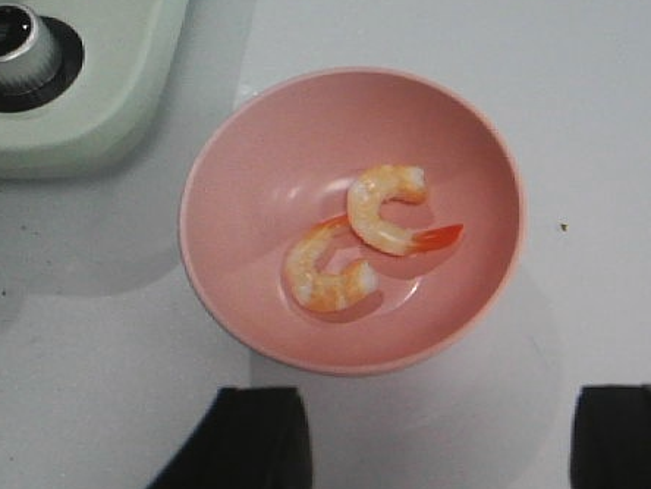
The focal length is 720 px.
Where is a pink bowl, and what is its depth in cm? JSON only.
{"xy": [273, 174], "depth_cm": 31.6}
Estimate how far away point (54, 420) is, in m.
0.30
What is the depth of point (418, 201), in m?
0.33
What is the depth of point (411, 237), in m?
0.32
